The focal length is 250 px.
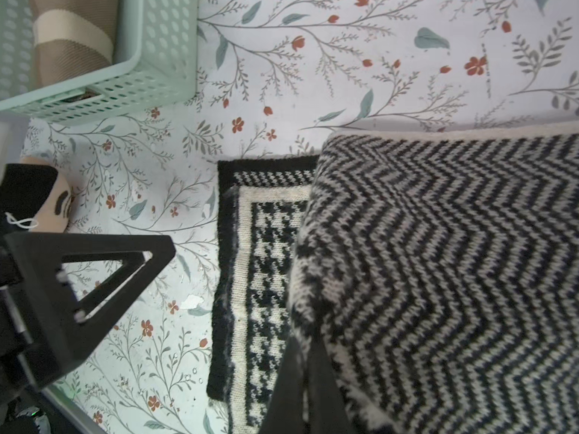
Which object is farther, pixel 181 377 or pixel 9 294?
pixel 181 377

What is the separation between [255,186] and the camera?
0.908 ft

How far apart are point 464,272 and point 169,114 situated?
360mm

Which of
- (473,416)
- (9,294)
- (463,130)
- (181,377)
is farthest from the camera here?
(181,377)

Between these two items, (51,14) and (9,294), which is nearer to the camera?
(9,294)

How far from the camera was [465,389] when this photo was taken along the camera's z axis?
17.8 centimetres

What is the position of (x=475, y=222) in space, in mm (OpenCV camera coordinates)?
(149, 4, 191)

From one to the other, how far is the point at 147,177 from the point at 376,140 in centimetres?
28.5

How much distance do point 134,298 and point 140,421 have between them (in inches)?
9.95

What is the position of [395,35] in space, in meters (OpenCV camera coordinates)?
(0.102, -0.162, 0.230)

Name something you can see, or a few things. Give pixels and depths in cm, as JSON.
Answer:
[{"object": "mint-green basket", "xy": [158, 78], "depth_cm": 26.9}, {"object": "zigzag underside", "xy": [494, 262], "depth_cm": 18.0}]

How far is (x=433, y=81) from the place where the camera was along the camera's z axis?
0.22 metres

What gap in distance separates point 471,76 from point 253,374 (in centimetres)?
33.1

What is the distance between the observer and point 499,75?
0.645 ft

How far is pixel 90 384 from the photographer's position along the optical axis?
349 millimetres

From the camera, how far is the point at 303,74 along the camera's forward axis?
26.4 cm

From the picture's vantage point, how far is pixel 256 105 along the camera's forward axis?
283 mm

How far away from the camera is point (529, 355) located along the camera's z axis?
6.55 inches
